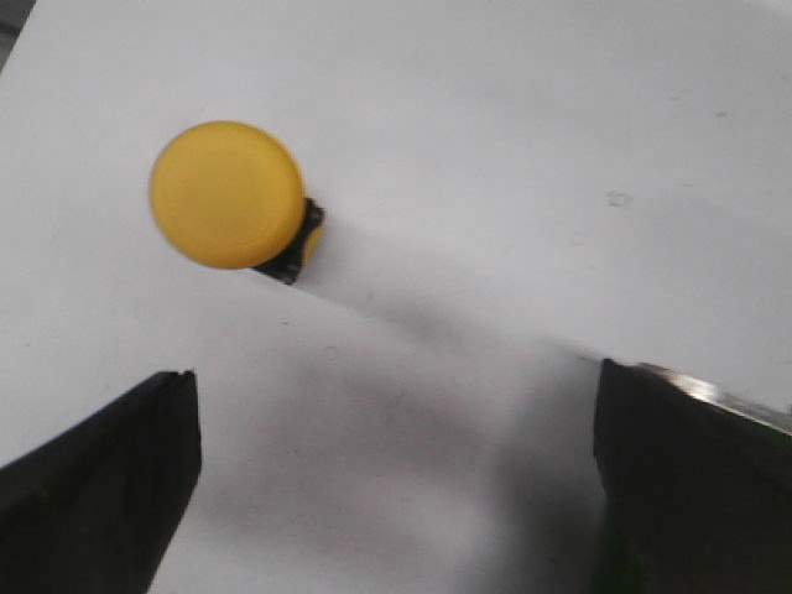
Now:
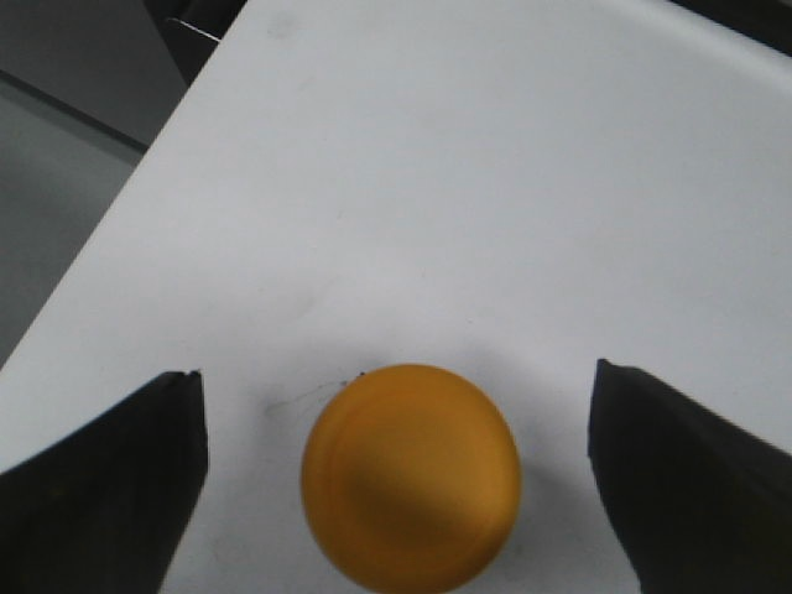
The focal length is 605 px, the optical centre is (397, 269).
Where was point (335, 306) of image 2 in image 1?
hidden
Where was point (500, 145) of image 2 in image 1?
out of view
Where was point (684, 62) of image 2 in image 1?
out of view
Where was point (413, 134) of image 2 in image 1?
out of view
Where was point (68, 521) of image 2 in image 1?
on the gripper
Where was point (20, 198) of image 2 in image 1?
out of view
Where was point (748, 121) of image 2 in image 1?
out of view
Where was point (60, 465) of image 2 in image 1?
on the gripper
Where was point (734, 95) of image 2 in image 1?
out of view
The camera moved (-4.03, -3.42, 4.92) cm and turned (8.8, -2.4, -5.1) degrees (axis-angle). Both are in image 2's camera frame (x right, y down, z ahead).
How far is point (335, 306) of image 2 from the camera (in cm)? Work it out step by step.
Match in image 1: hidden, so can't triangulate
Estimated depth ≈ 18.8 cm
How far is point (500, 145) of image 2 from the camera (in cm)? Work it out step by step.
Match in image 1: out of view, so can't triangulate
Estimated depth ≈ 20.5 cm
